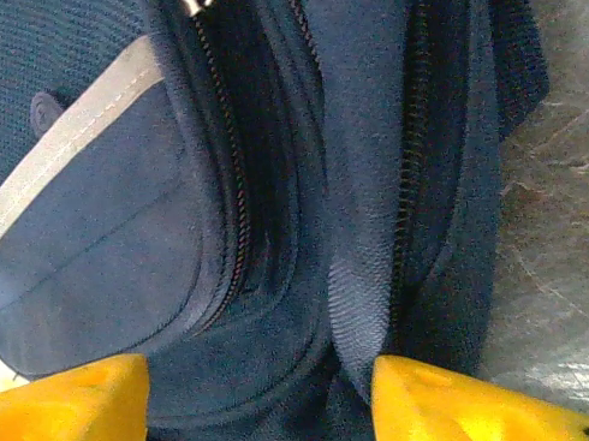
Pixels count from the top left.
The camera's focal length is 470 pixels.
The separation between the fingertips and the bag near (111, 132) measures 7.0 centimetres.
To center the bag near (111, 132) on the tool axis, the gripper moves 3.8 centimetres left and 3.6 centimetres up.
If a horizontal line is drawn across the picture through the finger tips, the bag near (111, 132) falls above it.
